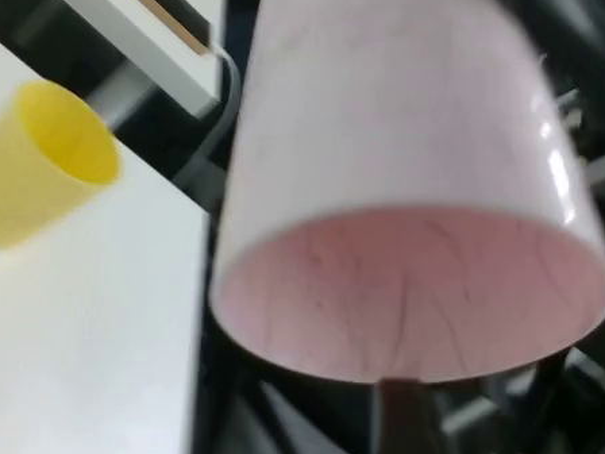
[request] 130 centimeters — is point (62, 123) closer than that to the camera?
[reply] Yes
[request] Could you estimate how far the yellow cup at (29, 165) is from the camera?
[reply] ~47.0 centimeters
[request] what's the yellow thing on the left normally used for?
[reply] holding drinks
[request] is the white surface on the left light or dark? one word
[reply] light
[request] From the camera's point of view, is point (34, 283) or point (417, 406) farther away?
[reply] Point (34, 283)
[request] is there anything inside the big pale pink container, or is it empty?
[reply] it looks empty
